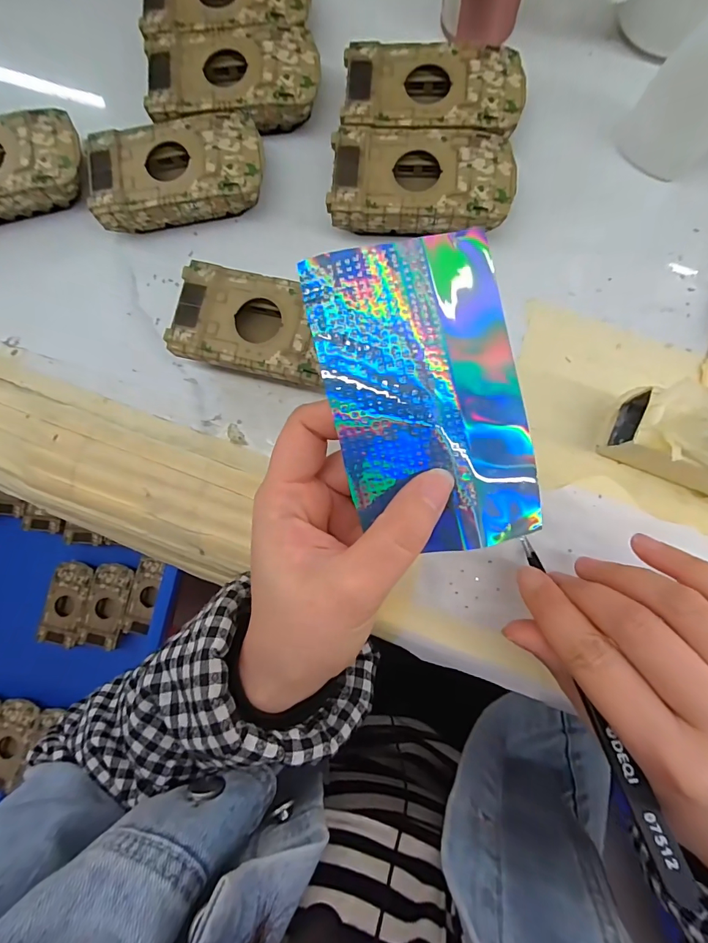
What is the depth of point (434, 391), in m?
0.160
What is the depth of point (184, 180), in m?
0.227
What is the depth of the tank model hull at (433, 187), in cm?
23.0
